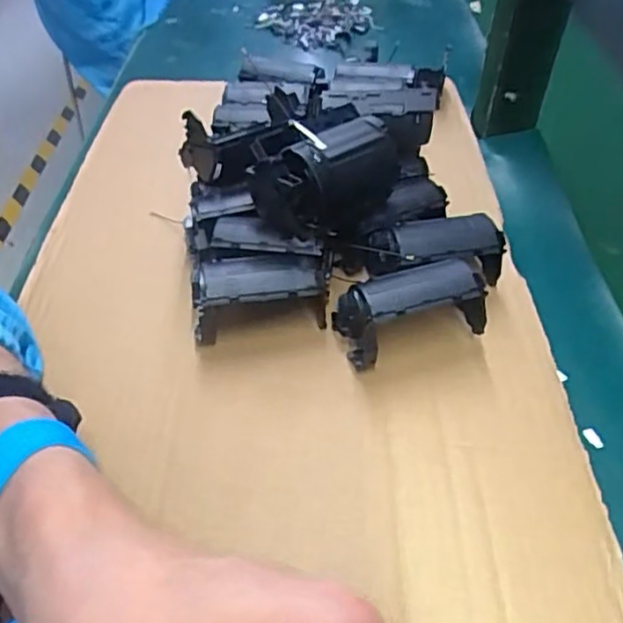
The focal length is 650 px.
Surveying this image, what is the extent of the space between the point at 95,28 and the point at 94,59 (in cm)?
6.7

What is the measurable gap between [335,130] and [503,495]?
20.3 cm

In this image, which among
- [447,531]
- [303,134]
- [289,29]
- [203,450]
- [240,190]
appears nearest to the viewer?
[447,531]

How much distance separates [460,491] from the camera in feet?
0.923

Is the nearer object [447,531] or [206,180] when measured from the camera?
[447,531]

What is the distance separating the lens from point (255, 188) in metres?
0.347

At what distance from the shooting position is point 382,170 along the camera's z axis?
0.349 meters

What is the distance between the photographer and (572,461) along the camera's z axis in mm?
291

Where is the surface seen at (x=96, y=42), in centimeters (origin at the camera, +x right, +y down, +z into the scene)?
(-41.2, -51.4, 123.6)

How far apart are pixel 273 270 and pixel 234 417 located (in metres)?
0.079

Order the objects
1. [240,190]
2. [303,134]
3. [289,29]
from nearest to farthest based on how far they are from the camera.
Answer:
[303,134], [240,190], [289,29]

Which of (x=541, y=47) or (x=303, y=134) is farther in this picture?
(x=541, y=47)

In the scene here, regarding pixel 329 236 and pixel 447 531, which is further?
pixel 329 236

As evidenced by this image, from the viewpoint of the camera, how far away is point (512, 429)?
306 mm

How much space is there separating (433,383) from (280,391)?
7.8cm

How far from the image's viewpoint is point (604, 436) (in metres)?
0.313

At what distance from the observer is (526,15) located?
0.435 m

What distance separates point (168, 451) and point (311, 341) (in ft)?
0.321

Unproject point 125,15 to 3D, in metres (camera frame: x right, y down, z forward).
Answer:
(-0.341, -0.542, 1.182)

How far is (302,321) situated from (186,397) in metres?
0.077

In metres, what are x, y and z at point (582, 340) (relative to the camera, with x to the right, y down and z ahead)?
(0.151, 0.016, 0.360)

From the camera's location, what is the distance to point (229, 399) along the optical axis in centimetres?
32.3

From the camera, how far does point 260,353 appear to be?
0.348 metres
